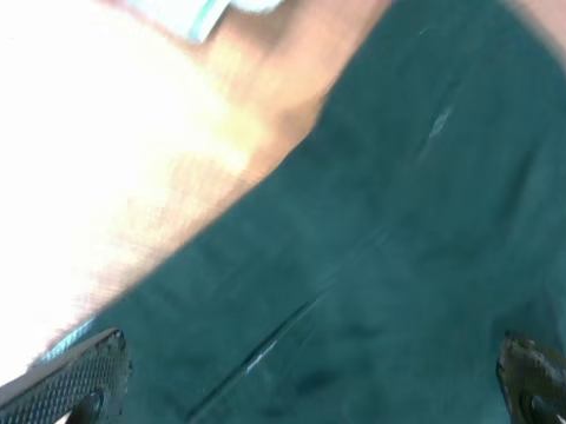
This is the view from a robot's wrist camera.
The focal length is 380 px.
In this picture, how far from the camera is the dark cloth at pixel 412,236?
Answer: 32.6 cm
Estimate how far from the lens the point at 205,169 is.
Answer: 25.5 cm
For the point at 441,307 and the point at 327,60, how much farther from the camera is the first?
Answer: 6.7 cm
Please report the distance between the lens and the point at 498,352.
Answer: 38.5 cm
Need depth of the point at 555,286 from the camera.
Answer: 41.6 cm
camera to the point at 420,393 distance pls
Answer: 34.7 cm
